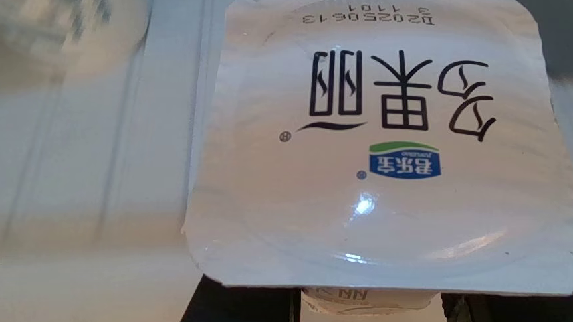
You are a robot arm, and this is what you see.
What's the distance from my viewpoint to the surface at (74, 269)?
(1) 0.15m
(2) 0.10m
(1) 0.15m
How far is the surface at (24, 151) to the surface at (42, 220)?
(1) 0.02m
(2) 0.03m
(2) 0.03m
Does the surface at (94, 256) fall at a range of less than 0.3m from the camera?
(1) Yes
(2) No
(1) Yes
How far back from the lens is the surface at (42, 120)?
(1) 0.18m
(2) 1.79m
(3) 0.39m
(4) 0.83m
(1) 0.18m
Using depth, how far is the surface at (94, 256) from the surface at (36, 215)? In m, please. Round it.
0.03m.
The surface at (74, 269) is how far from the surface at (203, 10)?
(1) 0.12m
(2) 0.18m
(1) 0.12m
